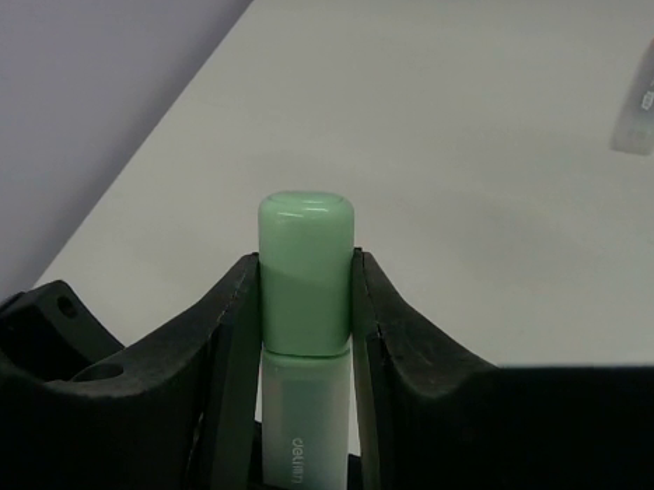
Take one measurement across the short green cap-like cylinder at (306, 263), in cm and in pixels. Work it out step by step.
True span ≈ 4.3 cm
Opposite edges: (306, 192), (306, 356)
Span in pixels = 356 - 192 = 164 px
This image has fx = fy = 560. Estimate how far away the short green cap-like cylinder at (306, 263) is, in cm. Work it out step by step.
Distance from the camera = focal length * true span / span in pixels = 560 * 4.3 / 164 = 14.7 cm
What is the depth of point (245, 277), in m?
0.12
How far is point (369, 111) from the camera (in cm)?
44.7
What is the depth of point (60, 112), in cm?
54.3
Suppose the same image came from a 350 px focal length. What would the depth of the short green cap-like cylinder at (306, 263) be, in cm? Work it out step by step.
Distance from the camera = focal length * true span / span in pixels = 350 * 4.3 / 164 = 9.2 cm
